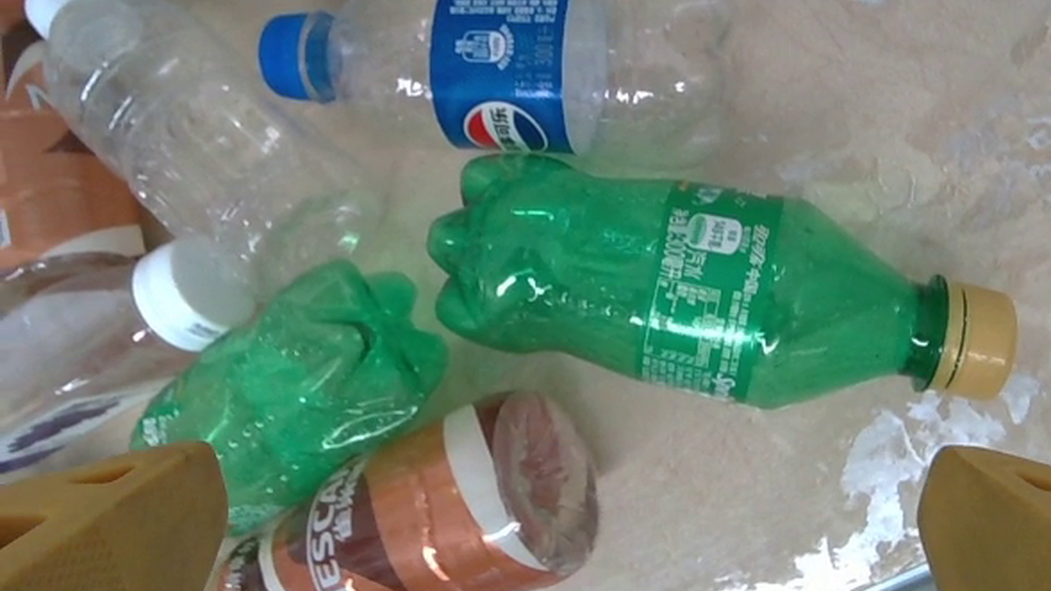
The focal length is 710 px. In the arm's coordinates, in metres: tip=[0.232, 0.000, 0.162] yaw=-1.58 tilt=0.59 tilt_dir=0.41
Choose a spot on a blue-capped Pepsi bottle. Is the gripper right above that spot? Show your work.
Blue-capped Pepsi bottle: at (600, 66)
Spot straight below the gripper: (673, 375)
Error right in the image: about -0.021 m
Error up in the image: about 0.087 m
Image right, in the arm's axes = (cos(yaw), sin(yaw)) = (cos(-1.58), sin(-1.58)) = (-0.009, -1.000)
Image up, in the arm's axes = (-sin(yaw), cos(yaw)) = (1.000, -0.009)
Move = error right * image right + error up * image up = -0.021 * (-0.009, -1.000) + 0.087 * (1.000, -0.009) = (0.087, 0.020) m
Target = tip + move = (0.232, 0.000) + (0.087, 0.020) = (0.319, 0.020) m
Length of the move = sqrt(0.087^2 + 0.020^2) = 0.089 m
Lined up (within 0.02 m)? 0.089 >= 0.02, so no
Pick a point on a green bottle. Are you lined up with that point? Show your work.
Green bottle: at (736, 295)
Spot straight below the gripper: (673, 375)
Error right in the image: about 0.017 m
Error up in the image: about 0.022 m
Image right, in the arm's axes = (cos(yaw), sin(yaw)) = (cos(-1.58), sin(-1.58)) = (-0.009, -1.000)
Image up, in the arm's axes = (-sin(yaw), cos(yaw)) = (1.000, -0.009)
Move = error right * image right + error up * image up = 0.017 * (-0.009, -1.000) + 0.022 * (1.000, -0.009) = (0.022, -0.017) m
Target = tip + move = (0.232, 0.000) + (0.022, -0.017) = (0.254, -0.017) m
Length of the move = sqrt(0.022^2 + (-0.017)^2) = 0.028 m
Lined up (within 0.02 m)? 0.028 >= 0.02, so no
